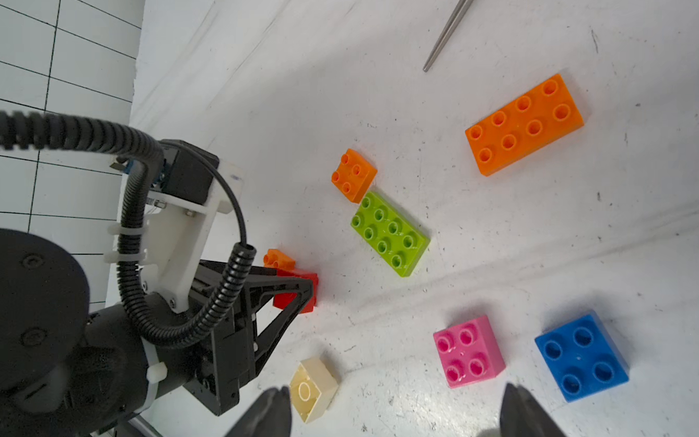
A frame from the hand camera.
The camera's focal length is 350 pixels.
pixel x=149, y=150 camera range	0.160 meters
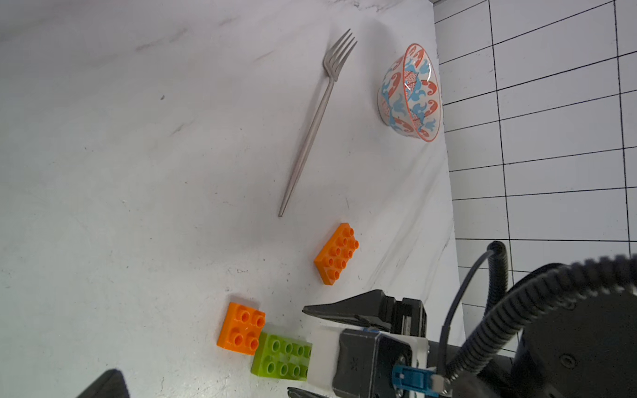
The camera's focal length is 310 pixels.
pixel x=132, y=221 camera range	0.187 meters
